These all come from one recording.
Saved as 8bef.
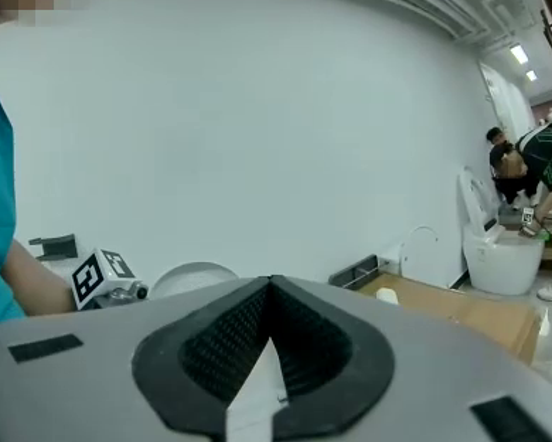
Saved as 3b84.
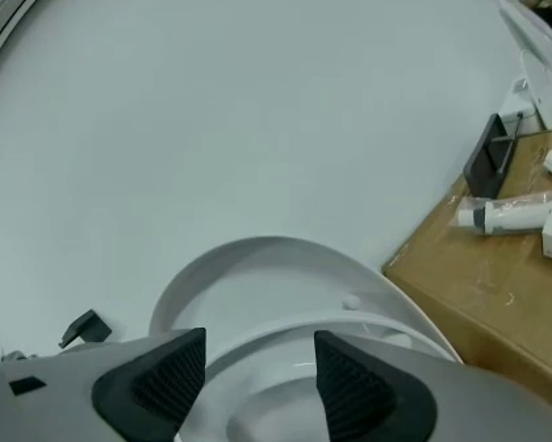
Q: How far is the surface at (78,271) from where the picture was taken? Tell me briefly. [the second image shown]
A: The surface at (78,271) sits 41.6 centimeters from the camera.
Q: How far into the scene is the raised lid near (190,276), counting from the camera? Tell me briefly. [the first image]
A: The raised lid near (190,276) sits 64.5 centimeters from the camera.
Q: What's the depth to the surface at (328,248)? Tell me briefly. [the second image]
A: The surface at (328,248) lies at roughly 21.1 centimeters from the camera.
